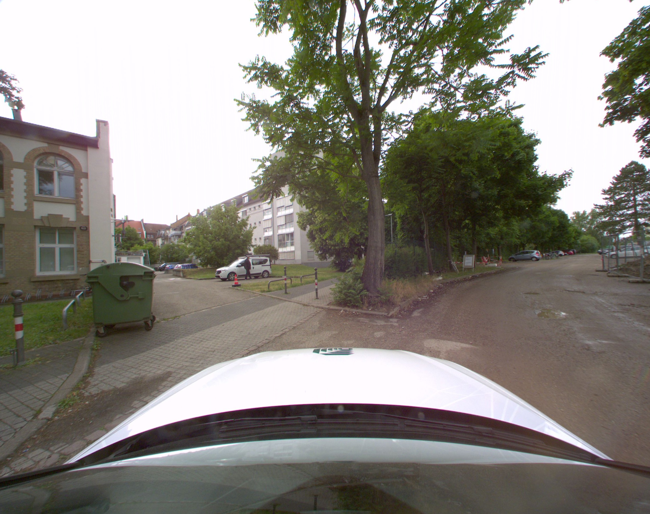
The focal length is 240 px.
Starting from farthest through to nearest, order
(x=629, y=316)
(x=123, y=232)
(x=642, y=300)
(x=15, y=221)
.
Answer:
(x=123, y=232)
(x=15, y=221)
(x=642, y=300)
(x=629, y=316)

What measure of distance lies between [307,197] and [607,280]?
42.0ft

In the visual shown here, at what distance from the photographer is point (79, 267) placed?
39.3 ft

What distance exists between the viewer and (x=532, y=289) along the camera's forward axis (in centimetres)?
884

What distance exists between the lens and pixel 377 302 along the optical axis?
6.65 m

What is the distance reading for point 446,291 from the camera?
8.97 m

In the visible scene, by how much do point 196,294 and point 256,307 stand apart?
4922mm

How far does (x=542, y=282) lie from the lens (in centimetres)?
1055

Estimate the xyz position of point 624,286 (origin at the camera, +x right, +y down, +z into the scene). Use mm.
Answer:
(10291, 1076, 8478)

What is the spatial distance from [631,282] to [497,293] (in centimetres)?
592

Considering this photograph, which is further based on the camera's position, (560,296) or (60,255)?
(60,255)

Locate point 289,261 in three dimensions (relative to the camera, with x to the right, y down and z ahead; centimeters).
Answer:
(-676, 95, 4058)

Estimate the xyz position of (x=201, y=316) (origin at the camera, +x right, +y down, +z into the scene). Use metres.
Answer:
(-3.35, 1.56, 6.36)

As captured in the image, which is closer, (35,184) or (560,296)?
(560,296)

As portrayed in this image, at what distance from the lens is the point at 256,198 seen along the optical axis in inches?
339

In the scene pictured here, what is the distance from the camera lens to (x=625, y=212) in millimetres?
44981

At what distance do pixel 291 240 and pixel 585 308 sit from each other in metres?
38.3

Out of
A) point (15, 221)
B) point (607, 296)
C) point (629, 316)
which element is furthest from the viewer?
point (15, 221)

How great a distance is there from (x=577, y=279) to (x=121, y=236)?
24628 millimetres

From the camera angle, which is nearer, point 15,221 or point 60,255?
point 15,221

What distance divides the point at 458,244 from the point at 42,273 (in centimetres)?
3118

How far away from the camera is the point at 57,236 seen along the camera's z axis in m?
11.7

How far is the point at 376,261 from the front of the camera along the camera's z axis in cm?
682
